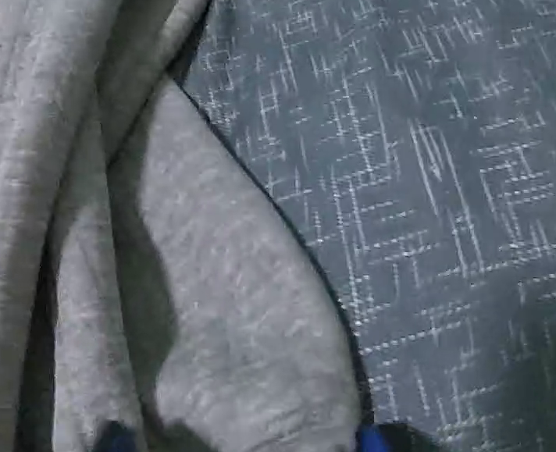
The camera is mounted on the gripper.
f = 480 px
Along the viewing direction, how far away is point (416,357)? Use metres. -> 0.119
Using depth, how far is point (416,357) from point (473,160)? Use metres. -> 0.061
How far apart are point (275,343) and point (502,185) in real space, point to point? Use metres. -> 0.080
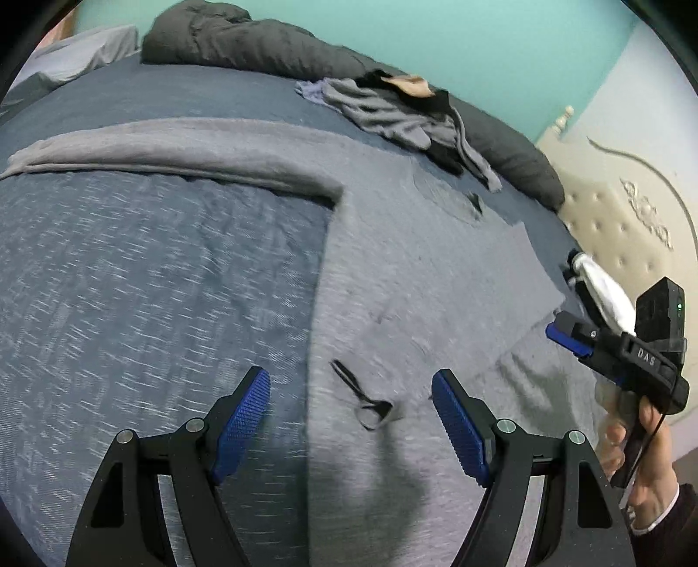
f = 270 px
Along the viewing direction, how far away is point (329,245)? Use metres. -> 0.230
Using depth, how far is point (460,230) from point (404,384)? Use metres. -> 0.290
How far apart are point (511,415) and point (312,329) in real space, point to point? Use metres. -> 0.218
